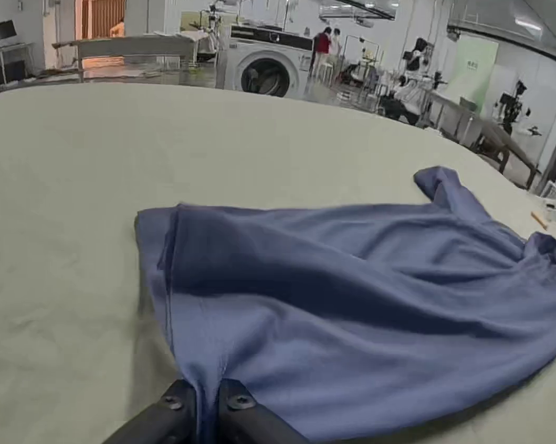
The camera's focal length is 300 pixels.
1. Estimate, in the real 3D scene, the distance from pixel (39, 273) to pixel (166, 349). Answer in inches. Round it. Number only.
5
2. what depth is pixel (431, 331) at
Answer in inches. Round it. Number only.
8
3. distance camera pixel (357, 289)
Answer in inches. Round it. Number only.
8
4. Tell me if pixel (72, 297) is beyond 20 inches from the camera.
No.
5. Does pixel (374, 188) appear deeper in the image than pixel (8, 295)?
Yes.
